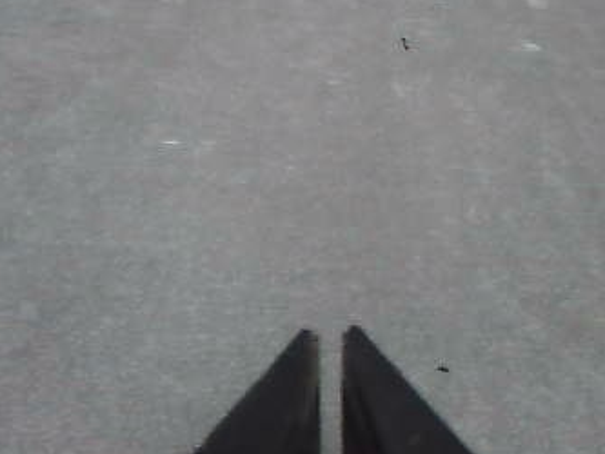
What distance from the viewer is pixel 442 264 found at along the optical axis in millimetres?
318

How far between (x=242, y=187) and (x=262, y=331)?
0.269ft

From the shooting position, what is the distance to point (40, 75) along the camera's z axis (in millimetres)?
405

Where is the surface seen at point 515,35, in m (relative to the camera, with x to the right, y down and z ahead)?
(0.128, -0.116, 0.486)

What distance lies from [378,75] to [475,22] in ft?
0.333

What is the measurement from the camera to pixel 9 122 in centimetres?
37.1

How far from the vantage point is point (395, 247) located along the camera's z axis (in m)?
0.322

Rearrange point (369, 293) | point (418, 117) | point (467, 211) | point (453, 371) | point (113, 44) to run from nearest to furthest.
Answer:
1. point (453, 371)
2. point (369, 293)
3. point (467, 211)
4. point (418, 117)
5. point (113, 44)

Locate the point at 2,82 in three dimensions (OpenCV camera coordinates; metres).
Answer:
(-0.144, -0.070, 0.398)

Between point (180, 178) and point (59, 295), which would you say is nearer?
point (59, 295)

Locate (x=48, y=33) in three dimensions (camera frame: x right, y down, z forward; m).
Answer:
(-0.136, -0.104, 0.441)

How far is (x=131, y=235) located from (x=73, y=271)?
0.091 feet

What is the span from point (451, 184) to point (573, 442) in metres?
0.134

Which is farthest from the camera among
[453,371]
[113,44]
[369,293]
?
[113,44]

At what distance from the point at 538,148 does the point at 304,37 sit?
0.151 m

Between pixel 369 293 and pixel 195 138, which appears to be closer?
pixel 369 293

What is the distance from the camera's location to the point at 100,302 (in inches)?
11.37

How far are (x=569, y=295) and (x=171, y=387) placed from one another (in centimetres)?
14.9

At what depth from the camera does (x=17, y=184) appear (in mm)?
337

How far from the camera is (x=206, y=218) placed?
328 millimetres

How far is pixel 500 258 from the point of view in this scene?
32.2 cm

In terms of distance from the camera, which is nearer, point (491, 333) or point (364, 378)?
point (364, 378)

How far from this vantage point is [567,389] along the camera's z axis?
0.273 metres
